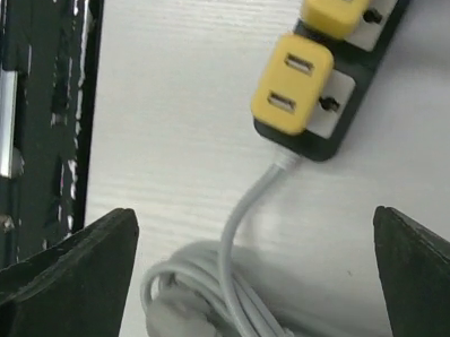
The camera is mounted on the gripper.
Prompt: Tell me: right or left, which way does the yellow plug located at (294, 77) have to move to be centred across the width of the photo?
Response: Left.

Prompt: From what you can see, is the yellow plug narrow enough to fit between fingers opened to 6.1 cm? Answer yes or no.
Response: Yes.

